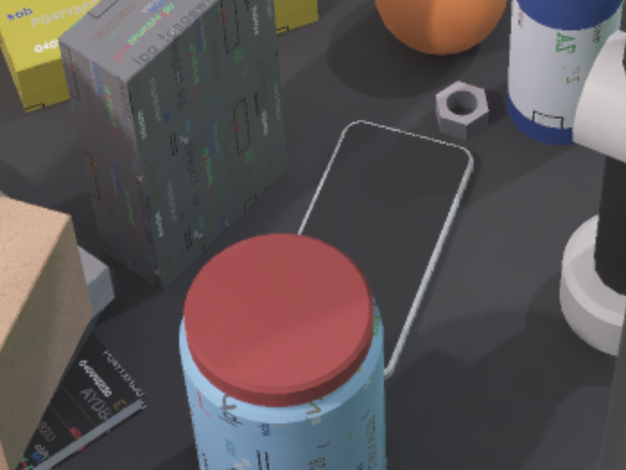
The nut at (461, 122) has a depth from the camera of 43.9 inches.
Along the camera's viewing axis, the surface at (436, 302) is 42.1 inches out.
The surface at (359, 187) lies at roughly 43.4 inches from the camera.
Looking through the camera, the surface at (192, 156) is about 40.5 inches away.
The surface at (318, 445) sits 35.8 inches from the camera.
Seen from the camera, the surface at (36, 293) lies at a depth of 35.4 inches.
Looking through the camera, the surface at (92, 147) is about 40.0 inches away.
